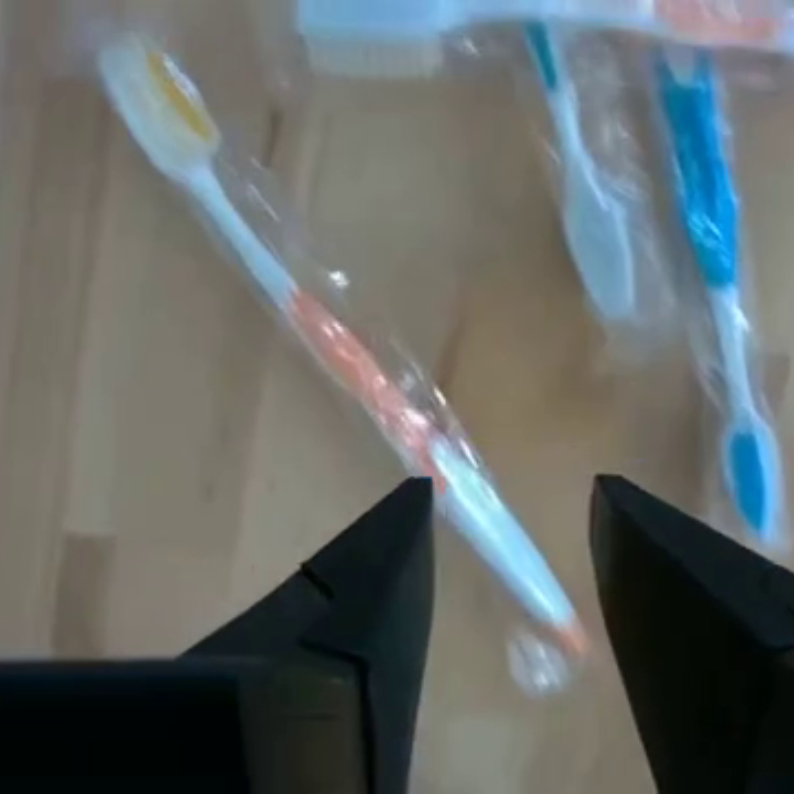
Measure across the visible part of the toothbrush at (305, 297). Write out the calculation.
Physical size ≈ 19.1 cm
Opposite edges: (112, 44), (578, 654)
Size in pixels = √((578 − 112)² + (654 − 44)²) = 768 px
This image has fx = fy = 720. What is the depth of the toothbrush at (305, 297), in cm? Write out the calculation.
Distance from the camera = focal length × physical size / size in pixels = 720 × 19.1 / 768 = 17.9 cm
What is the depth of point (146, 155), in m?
0.17
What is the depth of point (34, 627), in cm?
18.5
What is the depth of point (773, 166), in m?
0.18
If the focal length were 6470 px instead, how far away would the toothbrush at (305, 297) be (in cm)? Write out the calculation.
Distance from the camera = focal length × physical size / size in pixels = 6470 × 19.1 / 768 = 160.9 cm
